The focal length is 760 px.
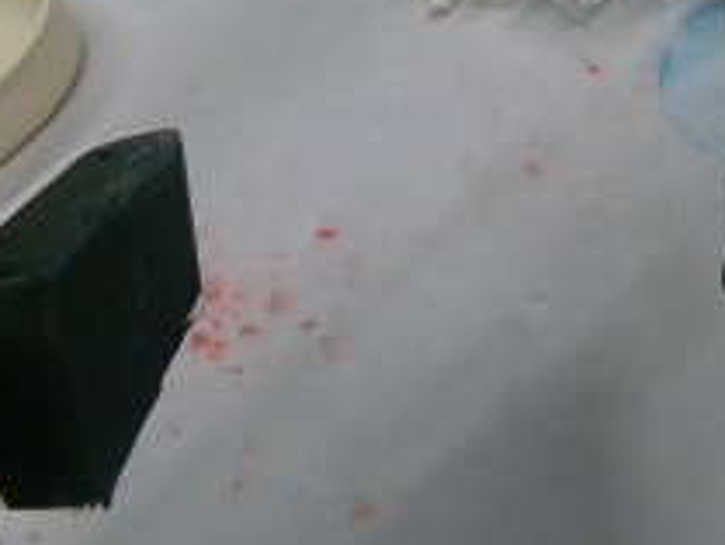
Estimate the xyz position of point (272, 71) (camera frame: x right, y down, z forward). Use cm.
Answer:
(-2.3, -5.1, 19.2)

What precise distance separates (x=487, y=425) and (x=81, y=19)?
0.575 ft

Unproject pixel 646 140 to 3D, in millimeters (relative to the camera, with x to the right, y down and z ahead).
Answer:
(58, -27, 149)

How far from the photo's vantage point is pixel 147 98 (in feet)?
0.659

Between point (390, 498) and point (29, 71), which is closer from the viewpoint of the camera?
point (390, 498)

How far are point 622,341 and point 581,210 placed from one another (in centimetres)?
2.9

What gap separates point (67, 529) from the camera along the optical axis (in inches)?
5.83

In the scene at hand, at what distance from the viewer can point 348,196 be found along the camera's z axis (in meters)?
0.165

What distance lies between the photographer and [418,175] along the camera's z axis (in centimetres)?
16.2

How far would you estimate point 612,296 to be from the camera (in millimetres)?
136

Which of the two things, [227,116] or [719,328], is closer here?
[719,328]

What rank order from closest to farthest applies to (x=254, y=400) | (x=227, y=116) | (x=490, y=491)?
(x=490, y=491), (x=254, y=400), (x=227, y=116)

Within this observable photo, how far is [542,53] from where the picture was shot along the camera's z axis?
168 millimetres

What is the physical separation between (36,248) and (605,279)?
98mm

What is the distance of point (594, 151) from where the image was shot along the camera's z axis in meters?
0.151

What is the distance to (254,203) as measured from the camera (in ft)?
0.565

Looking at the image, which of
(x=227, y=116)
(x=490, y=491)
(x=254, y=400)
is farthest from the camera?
(x=227, y=116)

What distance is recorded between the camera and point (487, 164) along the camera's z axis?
0.519ft

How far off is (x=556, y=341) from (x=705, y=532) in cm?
3.9

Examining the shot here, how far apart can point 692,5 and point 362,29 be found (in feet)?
0.261

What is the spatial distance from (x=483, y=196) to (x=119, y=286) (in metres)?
0.087

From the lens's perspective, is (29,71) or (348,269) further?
(29,71)

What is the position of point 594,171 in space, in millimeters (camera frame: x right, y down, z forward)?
(47, -20, 149)
